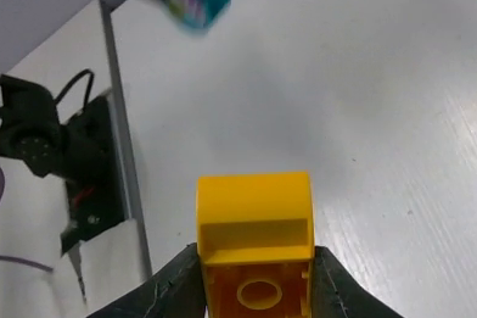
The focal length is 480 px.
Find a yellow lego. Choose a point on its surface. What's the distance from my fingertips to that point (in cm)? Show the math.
Where the fingertips would meet: pixel (258, 255), depth ~ 14.9 cm
Yellow lego: pixel (254, 217), depth ~ 12.8 cm
Ahead = object depth - fingertip depth = 12.8 - 14.9 = -2.1 cm
Right of the fingertips ~ 0.0 cm
Down from the fingertips ~ -1.3 cm
Straight-line distance = sqrt(ahead**2 + right**2 + down**2) = sqrt((-2.1)**2 + 0.0**2 + (-1.3)**2) = 2.5 cm
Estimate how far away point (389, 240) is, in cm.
40.3
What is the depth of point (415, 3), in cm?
45.9
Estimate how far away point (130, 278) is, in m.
0.535
